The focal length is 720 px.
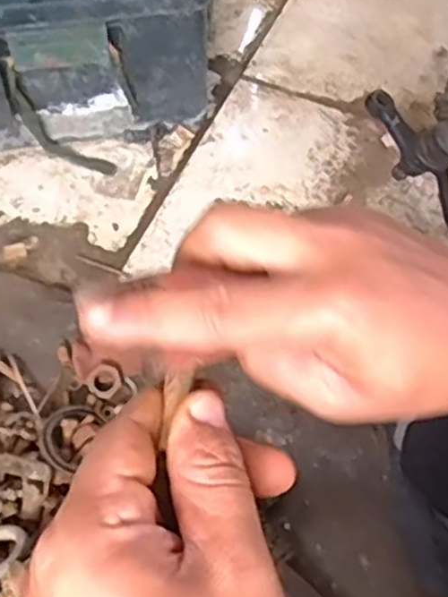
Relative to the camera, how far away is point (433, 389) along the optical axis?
0.254 m

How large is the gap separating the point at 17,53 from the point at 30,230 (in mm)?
205

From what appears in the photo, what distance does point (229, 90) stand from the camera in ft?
3.266

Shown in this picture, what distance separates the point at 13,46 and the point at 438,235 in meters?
0.539

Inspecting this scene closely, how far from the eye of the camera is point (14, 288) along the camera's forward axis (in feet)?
2.623

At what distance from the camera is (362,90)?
0.971 metres

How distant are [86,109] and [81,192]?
4.33 inches

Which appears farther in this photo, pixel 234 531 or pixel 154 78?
pixel 154 78

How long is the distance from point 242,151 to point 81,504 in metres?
0.768

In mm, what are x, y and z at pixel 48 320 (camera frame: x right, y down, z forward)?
(-188, 23, 778)

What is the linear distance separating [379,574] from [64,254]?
48.1 cm

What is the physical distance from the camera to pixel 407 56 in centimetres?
103.3

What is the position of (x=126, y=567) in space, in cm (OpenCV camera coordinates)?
(-2.5, 7.0, 19.2)

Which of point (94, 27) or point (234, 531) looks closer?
point (234, 531)

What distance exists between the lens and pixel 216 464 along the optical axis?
0.727 ft

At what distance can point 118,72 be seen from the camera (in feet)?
2.786

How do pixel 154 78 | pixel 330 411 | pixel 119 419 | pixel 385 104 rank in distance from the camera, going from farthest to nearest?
pixel 154 78
pixel 385 104
pixel 330 411
pixel 119 419

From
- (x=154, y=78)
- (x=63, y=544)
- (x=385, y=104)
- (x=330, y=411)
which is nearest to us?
(x=63, y=544)

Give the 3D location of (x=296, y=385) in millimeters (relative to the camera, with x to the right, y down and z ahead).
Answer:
(26, 31, 264)

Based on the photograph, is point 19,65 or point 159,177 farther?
point 159,177

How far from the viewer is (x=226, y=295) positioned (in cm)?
23.2

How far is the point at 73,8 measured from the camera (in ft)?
2.480
